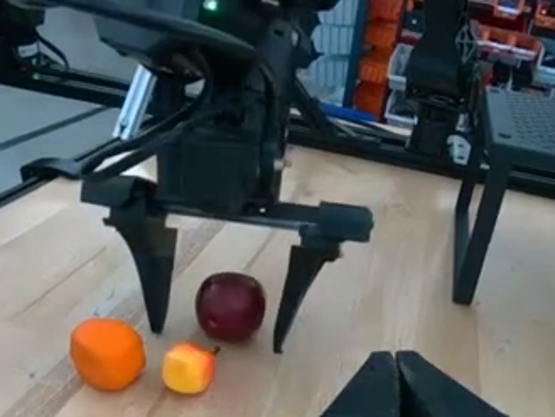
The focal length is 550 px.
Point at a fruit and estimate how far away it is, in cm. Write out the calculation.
Location: (228, 304)
Edge pixels: (230, 272), (230, 341)
Span in the image = 341 − 272 = 69 px
Actual span ≈ 4.5 cm
Depth = focal length × actual span ÷ span in the image = 550 × 4.5 ÷ 69 = 35.9 cm
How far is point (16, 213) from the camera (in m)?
0.474
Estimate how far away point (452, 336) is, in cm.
41.5
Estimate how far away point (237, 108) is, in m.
0.313
